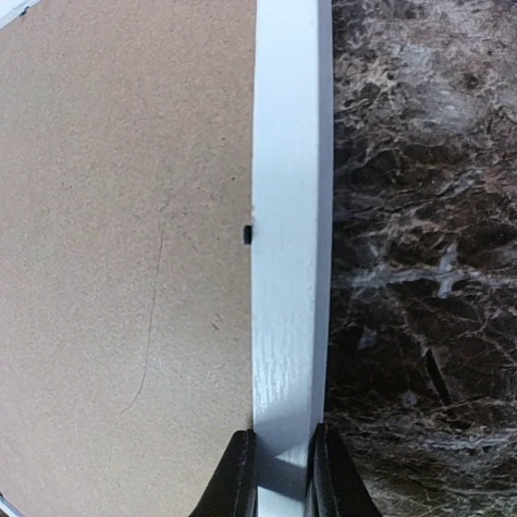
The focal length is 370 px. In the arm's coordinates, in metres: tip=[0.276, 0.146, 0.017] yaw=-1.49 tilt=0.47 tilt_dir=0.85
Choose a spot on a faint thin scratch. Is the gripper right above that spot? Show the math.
Faint thin scratch: pixel (149, 331)
Where the gripper would land: (285, 445)
Error right in the image ~ -0.045 m
Error up in the image ~ 0.028 m
Image right, in the arm's axes = (cos(yaw), sin(yaw)) = (cos(-1.49), sin(-1.49)) = (0.081, -0.997)
Image up, in the arm's axes = (-sin(yaw), cos(yaw)) = (0.997, 0.081)
Move = error right * image right + error up * image up = -0.045 * (0.081, -0.997) + 0.028 * (0.997, 0.081) = (0.024, 0.047) m
Target = tip + move = (0.276, 0.146) + (0.024, 0.047) = (0.300, 0.193) m
Distance to move = sqrt(0.024**2 + 0.047**2) = 0.053 m
Lined up (within 0.02 m)? 0.053 >= 0.02, so no
